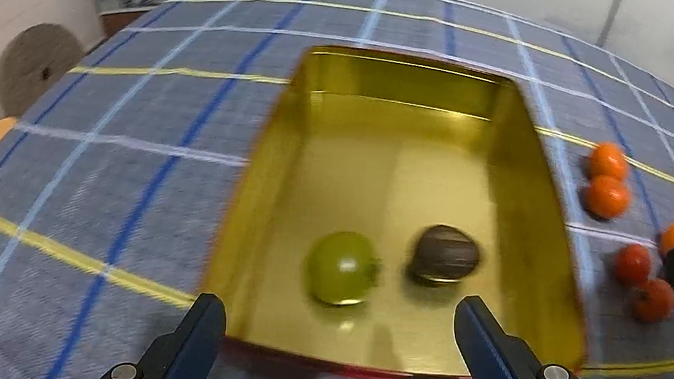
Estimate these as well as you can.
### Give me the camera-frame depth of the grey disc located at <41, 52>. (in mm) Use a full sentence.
In camera coordinates, the grey disc located at <41, 52> has a depth of 1020 mm.

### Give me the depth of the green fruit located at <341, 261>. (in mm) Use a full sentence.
In camera coordinates, the green fruit located at <341, 261> has a depth of 174 mm.

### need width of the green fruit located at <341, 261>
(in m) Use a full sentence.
Edge to edge, the green fruit located at <341, 261> spans 0.035 m.

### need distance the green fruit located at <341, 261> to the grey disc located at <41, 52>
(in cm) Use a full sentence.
The segment joining the green fruit located at <341, 261> and the grey disc located at <41, 52> has a length of 160.0 cm.

